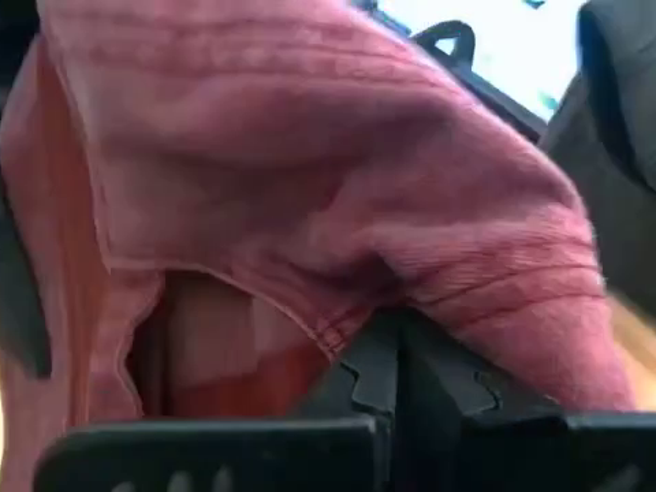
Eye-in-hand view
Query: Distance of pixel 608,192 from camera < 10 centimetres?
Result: No.
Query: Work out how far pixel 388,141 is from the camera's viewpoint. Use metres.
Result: 0.098 metres.
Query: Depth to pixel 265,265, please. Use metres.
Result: 0.112 metres.
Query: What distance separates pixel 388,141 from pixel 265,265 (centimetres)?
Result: 4.3 centimetres.
